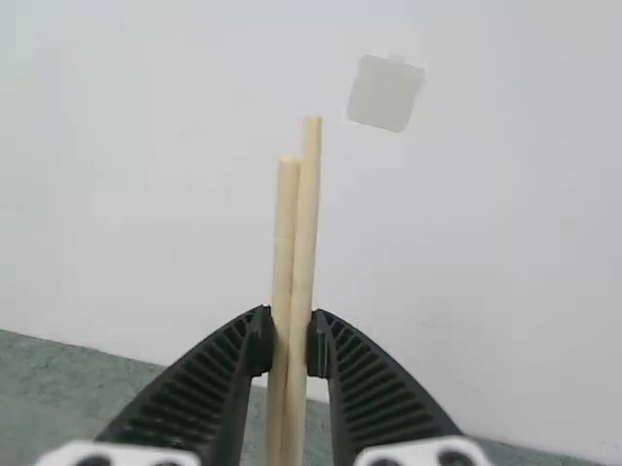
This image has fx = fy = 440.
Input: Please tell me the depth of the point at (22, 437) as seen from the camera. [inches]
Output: 16.1 inches
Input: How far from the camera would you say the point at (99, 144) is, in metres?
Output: 0.449 metres
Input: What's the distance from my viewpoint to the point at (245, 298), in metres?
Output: 0.509 metres
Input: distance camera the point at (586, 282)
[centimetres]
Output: 44.0 centimetres
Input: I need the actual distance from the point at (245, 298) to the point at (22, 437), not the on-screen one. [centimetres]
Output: 24.7 centimetres
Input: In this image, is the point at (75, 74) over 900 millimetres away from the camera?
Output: No
